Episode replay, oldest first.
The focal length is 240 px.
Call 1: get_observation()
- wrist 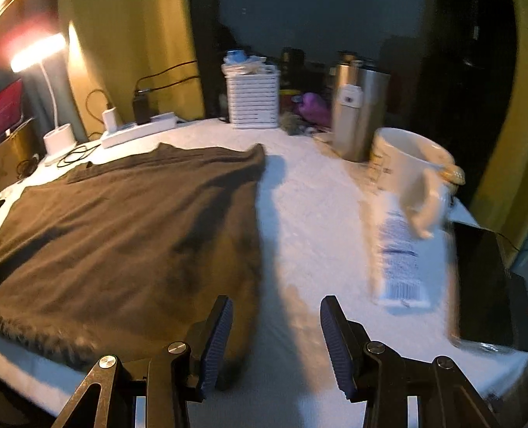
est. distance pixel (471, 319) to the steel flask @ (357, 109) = 0.281 m
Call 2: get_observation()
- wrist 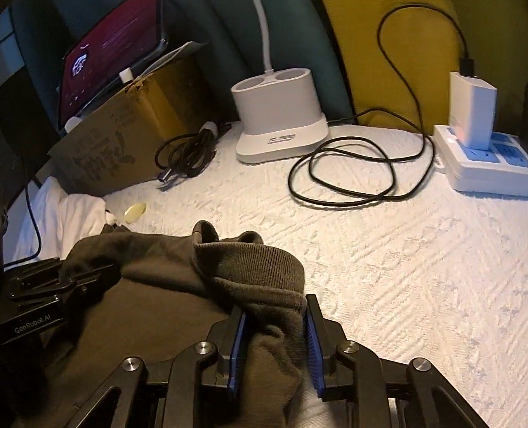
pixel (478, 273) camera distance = 0.095 m
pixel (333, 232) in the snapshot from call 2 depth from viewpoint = 0.153 m
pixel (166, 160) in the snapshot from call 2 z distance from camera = 0.266 m
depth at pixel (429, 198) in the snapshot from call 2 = 0.145 m
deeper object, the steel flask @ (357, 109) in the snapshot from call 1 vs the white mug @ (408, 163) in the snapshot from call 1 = The steel flask
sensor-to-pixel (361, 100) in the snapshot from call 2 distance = 0.236 m
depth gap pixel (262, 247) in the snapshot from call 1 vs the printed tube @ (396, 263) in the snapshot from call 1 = 0.043 m
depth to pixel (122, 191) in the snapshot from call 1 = 0.292 m
